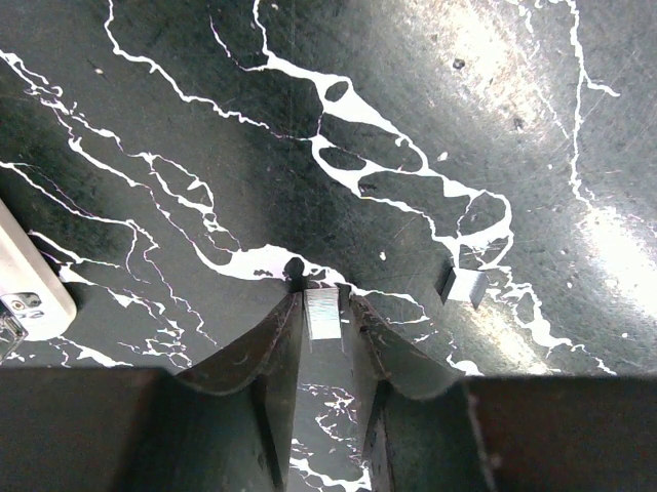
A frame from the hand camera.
range to pixel (x=301, y=243) (centimetres) = 14
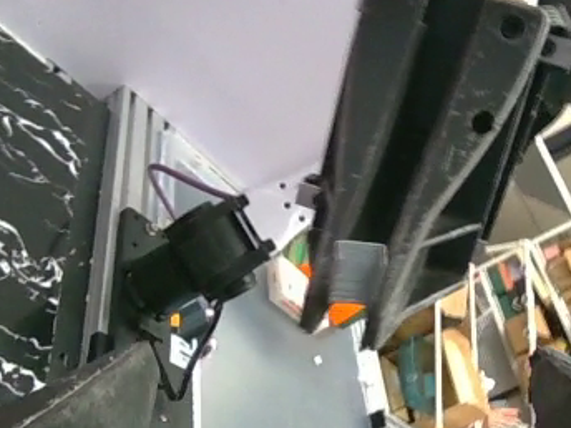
range to pixel (x=507, y=304) (centimetres) = 396
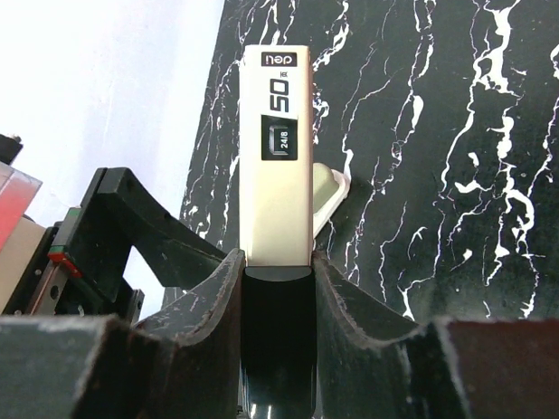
range to pixel (x=99, y=14) (centimetres) = 47
